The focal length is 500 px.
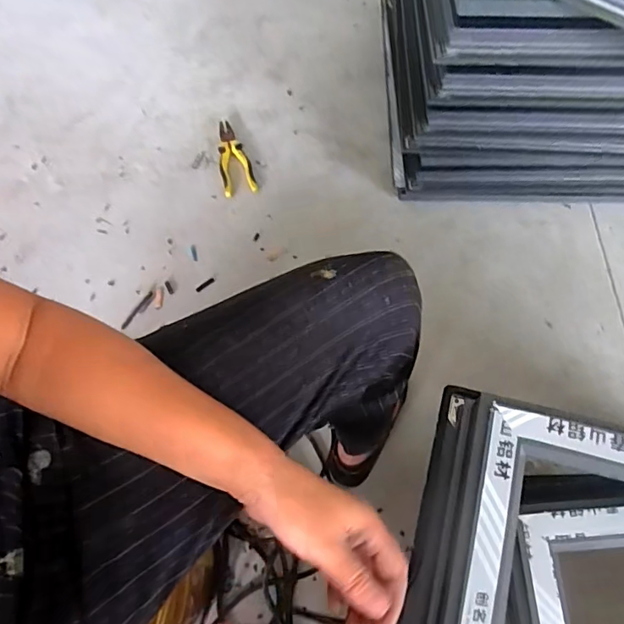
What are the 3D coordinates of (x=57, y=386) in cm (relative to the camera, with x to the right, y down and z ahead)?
(-17.5, 5.5, 36.6)

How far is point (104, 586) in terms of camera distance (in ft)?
1.299

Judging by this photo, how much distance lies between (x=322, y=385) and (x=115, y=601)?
0.242 m

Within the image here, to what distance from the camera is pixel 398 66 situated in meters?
1.088

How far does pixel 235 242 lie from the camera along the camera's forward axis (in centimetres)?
108.4

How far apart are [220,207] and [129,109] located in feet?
1.068

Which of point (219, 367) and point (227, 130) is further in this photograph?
point (227, 130)

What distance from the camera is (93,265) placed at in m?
1.047

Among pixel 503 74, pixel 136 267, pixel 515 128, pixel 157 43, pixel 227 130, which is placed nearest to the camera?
pixel 503 74

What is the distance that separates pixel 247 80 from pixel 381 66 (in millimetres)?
313

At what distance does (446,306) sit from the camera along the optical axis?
1.050 meters

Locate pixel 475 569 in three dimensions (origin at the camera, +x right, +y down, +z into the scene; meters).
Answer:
(0.136, 0.214, 0.382)

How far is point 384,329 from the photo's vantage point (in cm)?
45.2

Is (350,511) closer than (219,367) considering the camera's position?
Yes

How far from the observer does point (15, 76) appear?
48.70 inches

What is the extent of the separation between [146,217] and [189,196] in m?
0.098

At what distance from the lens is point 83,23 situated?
4.318 ft

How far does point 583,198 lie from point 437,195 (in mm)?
327

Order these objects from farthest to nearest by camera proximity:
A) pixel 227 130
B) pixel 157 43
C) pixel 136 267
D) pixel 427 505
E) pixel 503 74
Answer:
pixel 157 43 > pixel 227 130 > pixel 136 267 > pixel 503 74 > pixel 427 505

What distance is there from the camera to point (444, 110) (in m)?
0.851

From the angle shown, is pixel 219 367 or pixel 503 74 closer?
pixel 219 367

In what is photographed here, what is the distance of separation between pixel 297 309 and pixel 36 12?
120.8 centimetres

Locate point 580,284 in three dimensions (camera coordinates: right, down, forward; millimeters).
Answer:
(556, -51, 1004)
